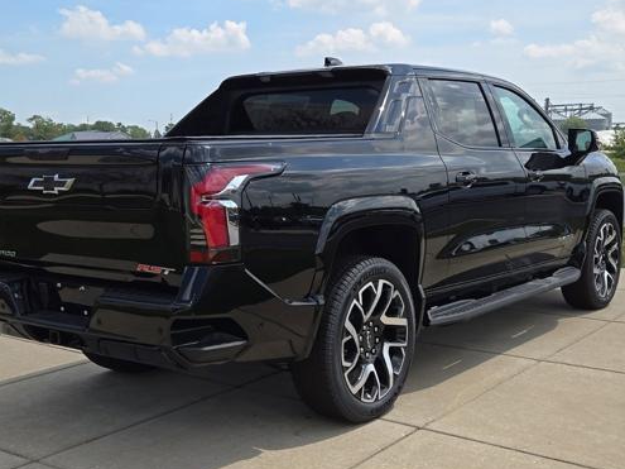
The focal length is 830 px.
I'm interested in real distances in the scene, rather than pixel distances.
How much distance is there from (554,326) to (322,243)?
3.33 metres

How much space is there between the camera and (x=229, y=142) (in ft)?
11.9

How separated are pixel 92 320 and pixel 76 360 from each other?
2.16 metres

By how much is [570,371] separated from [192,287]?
2864 millimetres

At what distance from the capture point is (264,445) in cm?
403

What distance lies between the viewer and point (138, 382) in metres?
5.16

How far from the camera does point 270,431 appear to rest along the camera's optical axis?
4.22 metres

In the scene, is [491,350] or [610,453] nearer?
[610,453]

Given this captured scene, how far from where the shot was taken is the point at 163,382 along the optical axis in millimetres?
5155

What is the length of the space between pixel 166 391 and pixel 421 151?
81.9 inches

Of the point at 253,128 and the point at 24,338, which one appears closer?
the point at 24,338

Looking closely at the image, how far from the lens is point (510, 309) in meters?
7.32

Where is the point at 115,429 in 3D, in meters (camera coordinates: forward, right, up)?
(4.30, -1.03, -1.01)

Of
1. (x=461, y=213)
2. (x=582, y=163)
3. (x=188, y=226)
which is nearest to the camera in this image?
(x=188, y=226)

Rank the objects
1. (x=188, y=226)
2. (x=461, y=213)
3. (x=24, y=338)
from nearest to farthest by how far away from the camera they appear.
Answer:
(x=188, y=226), (x=24, y=338), (x=461, y=213)

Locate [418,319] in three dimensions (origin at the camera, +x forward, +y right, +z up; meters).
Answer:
(4.72, 0.60, -0.48)

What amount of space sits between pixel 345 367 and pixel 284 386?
0.95 metres

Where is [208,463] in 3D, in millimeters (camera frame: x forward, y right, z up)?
(3806, -478, -1055)

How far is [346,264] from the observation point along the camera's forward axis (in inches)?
165

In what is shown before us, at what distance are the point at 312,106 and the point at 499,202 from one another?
4.46 ft

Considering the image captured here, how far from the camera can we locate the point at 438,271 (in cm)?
486

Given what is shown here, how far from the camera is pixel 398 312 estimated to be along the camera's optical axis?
4487 millimetres
